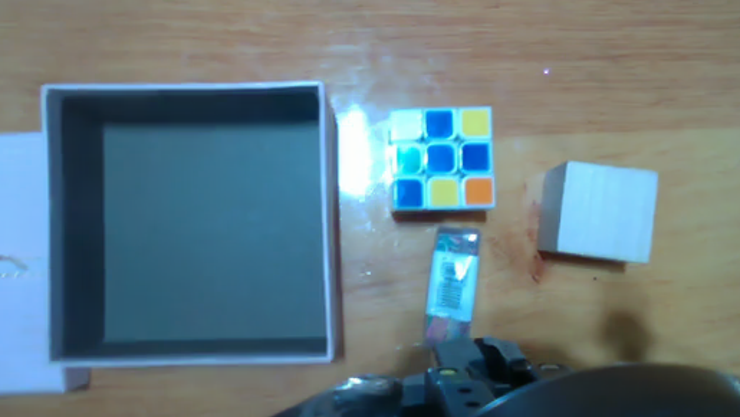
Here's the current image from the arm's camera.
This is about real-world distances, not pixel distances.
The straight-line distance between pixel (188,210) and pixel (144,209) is 0.028 m.
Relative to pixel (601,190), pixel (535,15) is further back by 0.056 m.
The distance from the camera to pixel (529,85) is 0.407 m.
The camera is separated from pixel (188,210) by 0.404 m.
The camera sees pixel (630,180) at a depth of 0.353 m.
